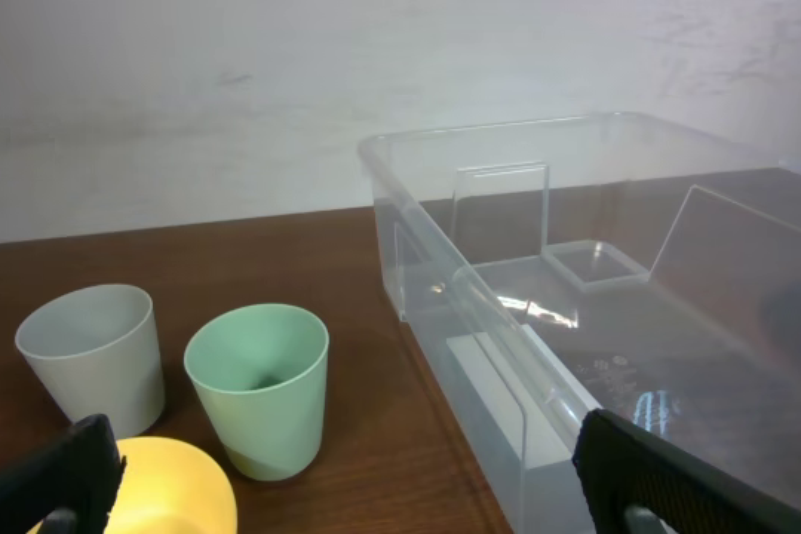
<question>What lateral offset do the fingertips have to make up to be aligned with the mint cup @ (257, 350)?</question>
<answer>I'd say 6 centimetres to the left.</answer>
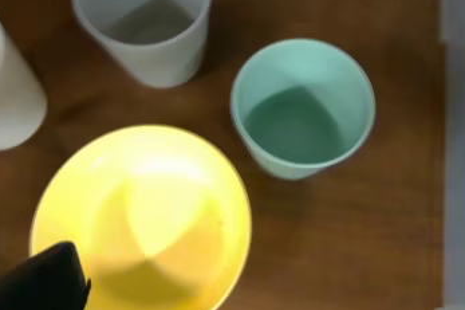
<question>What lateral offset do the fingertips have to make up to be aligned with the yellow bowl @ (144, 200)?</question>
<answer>I'd say 10 centimetres to the left.</answer>
